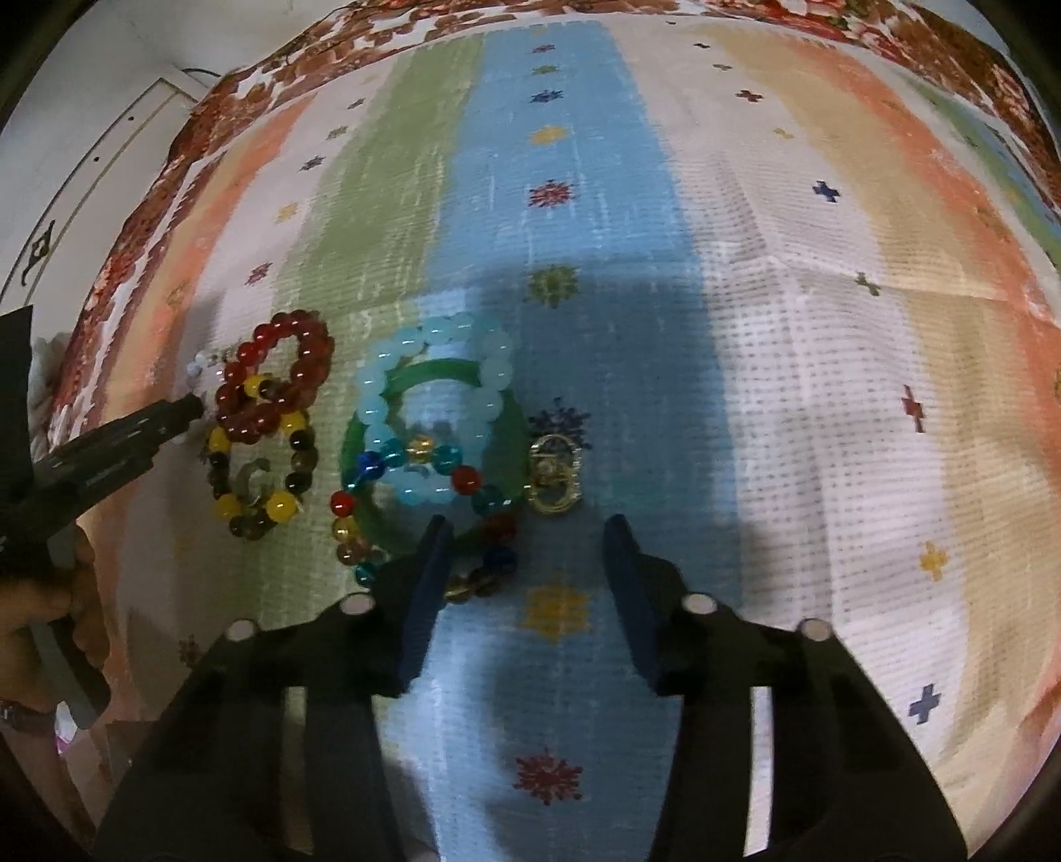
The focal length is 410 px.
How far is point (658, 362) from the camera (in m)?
0.134
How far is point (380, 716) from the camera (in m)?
0.112
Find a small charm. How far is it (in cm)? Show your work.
Pixel: (554, 453)
Opposite edges: (553, 433), (553, 514)
Apparent span = 514 - 433 = 81 px
True span ~ 2.6 cm
Depth = focal length * true span / apparent span = 410 * 2.6 / 81 = 13.2 cm
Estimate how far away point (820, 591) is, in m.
0.096
